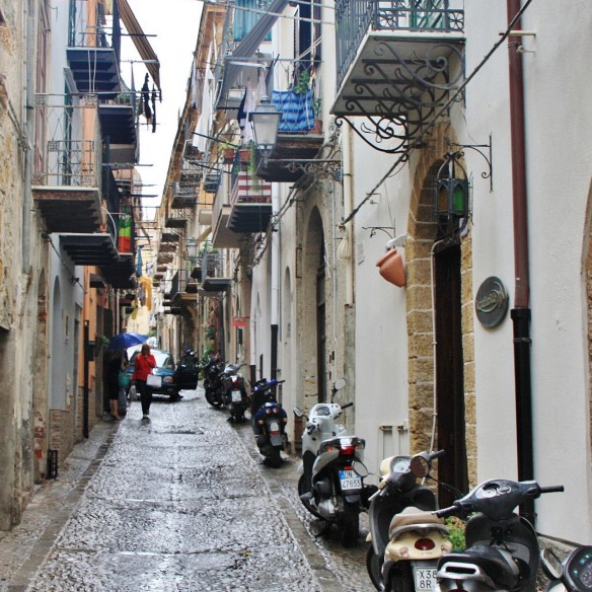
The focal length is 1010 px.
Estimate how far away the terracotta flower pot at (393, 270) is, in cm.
957.8
